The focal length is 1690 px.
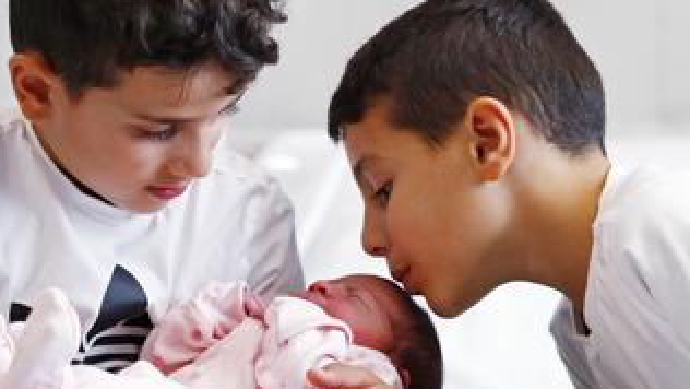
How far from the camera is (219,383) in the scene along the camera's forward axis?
124 centimetres

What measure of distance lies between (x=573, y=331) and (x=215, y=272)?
303 millimetres

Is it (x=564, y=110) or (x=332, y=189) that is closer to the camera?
(x=564, y=110)

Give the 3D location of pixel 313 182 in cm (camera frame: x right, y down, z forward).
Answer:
(-4, -2, 217)

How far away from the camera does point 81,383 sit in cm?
108

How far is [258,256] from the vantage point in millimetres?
1439

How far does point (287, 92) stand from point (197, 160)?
122 centimetres

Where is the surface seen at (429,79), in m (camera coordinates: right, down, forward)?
(0.07, -0.09, 1.32)

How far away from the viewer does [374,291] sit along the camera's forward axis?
135 cm

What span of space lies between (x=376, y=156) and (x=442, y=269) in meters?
0.10

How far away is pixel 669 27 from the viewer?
2470 millimetres

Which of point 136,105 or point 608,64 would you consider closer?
point 136,105

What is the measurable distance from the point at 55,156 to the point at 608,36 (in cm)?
129

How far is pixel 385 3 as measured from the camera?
2469 mm

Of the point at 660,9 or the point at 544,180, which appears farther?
the point at 660,9

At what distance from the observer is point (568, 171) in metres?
1.30

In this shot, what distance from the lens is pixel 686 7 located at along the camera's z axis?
2.46 metres

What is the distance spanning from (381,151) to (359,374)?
190 millimetres

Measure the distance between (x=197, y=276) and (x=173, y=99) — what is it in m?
0.22

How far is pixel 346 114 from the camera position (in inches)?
53.2

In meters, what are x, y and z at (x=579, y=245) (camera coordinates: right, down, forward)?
(0.18, 0.04, 1.27)
